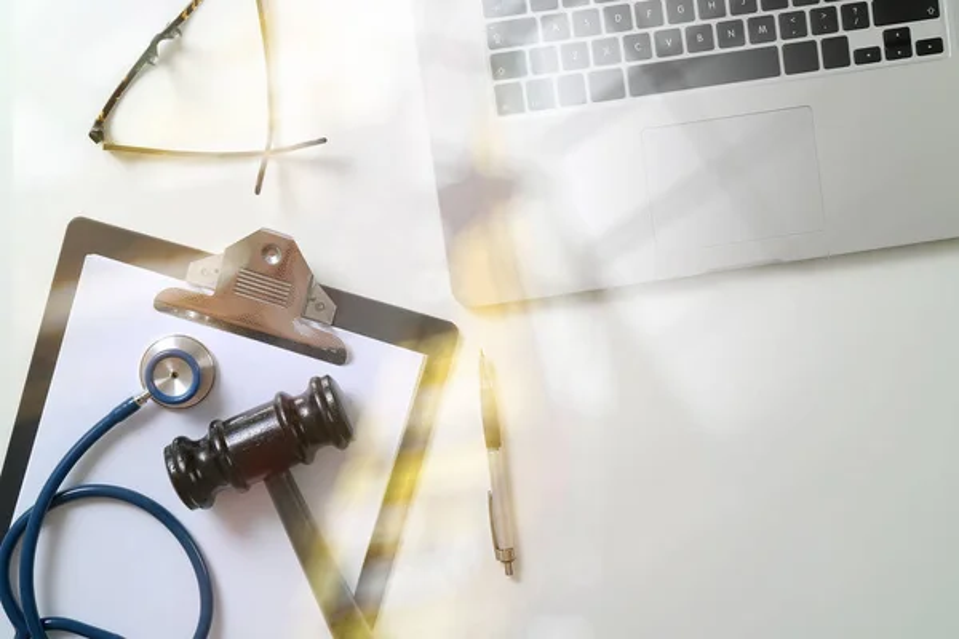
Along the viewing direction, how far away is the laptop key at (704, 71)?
33.6 inches
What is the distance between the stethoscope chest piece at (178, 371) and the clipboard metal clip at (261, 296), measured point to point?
2.7 inches
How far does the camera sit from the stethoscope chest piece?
34.2 inches
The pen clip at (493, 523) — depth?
34.4 inches
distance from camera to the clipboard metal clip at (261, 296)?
34.1 inches
